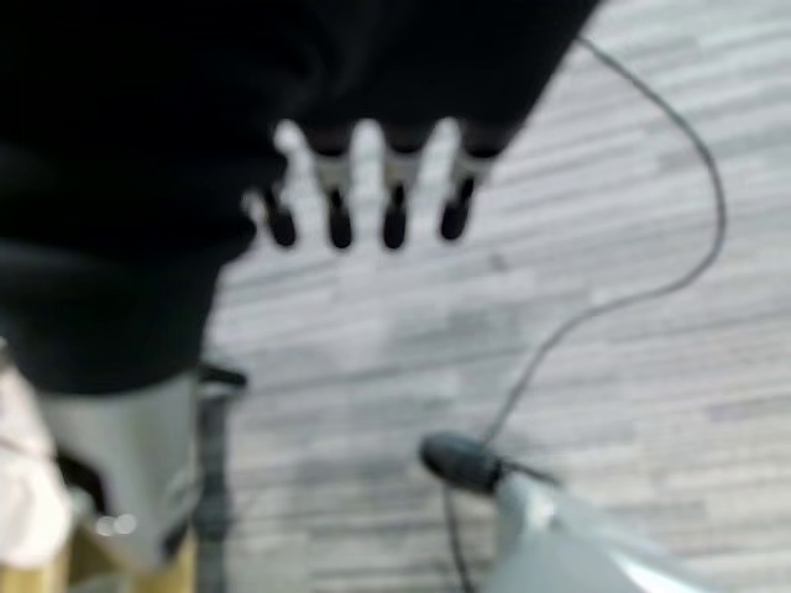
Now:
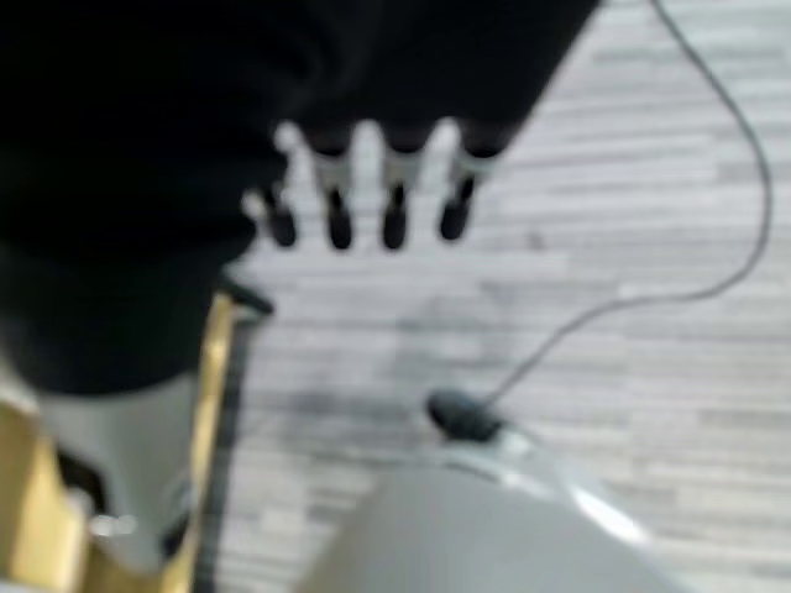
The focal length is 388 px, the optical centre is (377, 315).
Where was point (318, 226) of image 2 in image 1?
[280, 286]
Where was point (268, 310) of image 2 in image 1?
[241, 382]
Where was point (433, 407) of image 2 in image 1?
[427, 454]
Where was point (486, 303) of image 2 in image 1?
[461, 333]
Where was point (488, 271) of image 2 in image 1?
[457, 300]
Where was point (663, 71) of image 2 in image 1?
[584, 81]
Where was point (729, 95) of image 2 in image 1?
[651, 90]
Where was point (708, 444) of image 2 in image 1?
[724, 441]
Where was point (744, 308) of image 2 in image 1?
[722, 291]
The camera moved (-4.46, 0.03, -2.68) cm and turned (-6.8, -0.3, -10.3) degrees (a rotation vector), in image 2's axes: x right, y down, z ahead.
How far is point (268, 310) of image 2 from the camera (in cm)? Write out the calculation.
Match in image 1: (241, 382)
Lens distortion: small
Corrected for the turn = (241, 382) rotated by (6.8, 0.3, 10.3) degrees = (239, 311)
Disparity in x = 239 - 268 = -29 px
Pixels from centre = 239 - 377 = -138 px
Depth = (focal length * move right - pixels from centre * move ahead) / disparity = (388 * (-4.46) - (-138) * (-2.68)) / (-29) = (-1730.48 - 369.84) / (-29) = -2100.32 / (-29) = 72.4 cm
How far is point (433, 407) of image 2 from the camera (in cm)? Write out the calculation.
Match in image 1: (427, 454)
Lens distortion: small
Corrected for the turn = (427, 454) rotated by (6.8, 0.3, 10.3) degrees = (407, 411)
Disparity in x = 407 - 433 = -26 px
Pixels from centre = 407 - 377 = 30 px
Depth = (focal length * move right - pixels from centre * move ahead) / disparity = (388 * (-4.46) - 30 * (-2.68)) / (-26) = (-1730.48 - (-80.4)) / (-26) = -1650.08 / (-26) = 63.5 cm
